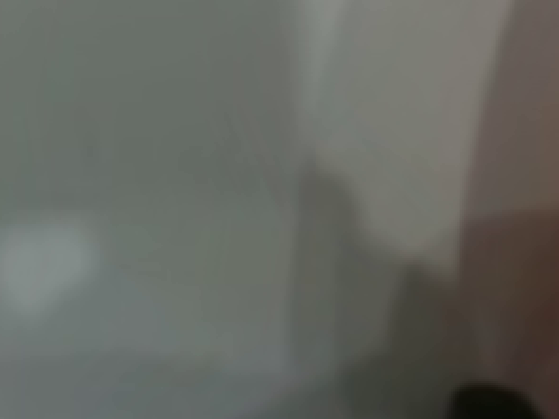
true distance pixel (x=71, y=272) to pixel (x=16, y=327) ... 7 millimetres
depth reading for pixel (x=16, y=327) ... 111 millimetres
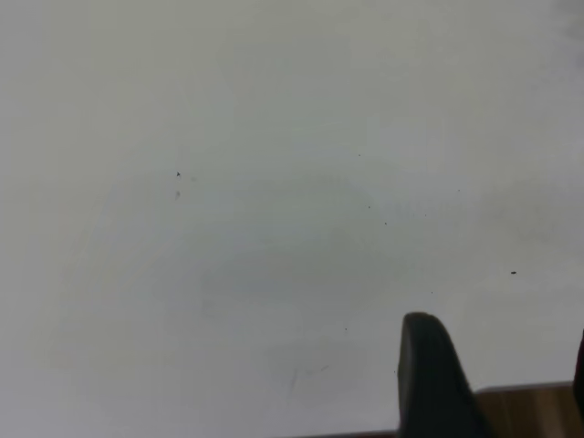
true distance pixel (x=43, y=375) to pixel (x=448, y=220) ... 315 millimetres
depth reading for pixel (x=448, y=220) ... 432 millimetres
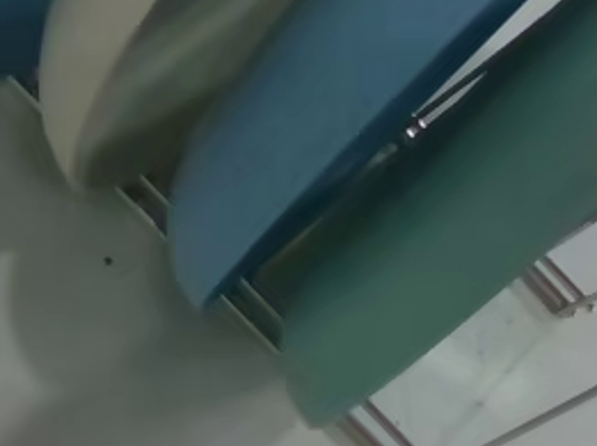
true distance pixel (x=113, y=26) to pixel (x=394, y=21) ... 48 millimetres
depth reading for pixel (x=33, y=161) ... 342 millimetres
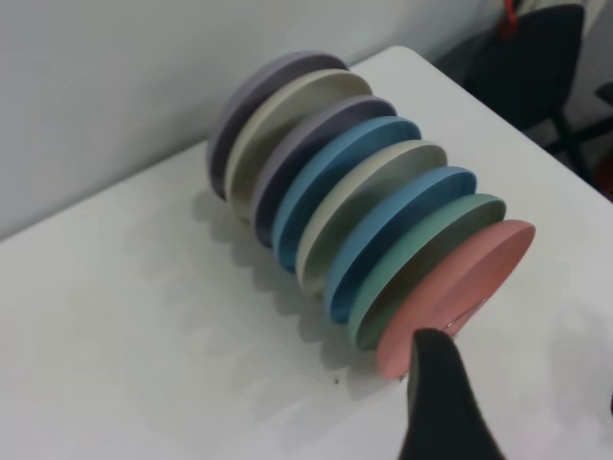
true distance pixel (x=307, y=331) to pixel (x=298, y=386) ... 64 millimetres
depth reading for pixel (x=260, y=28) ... 641 millimetres
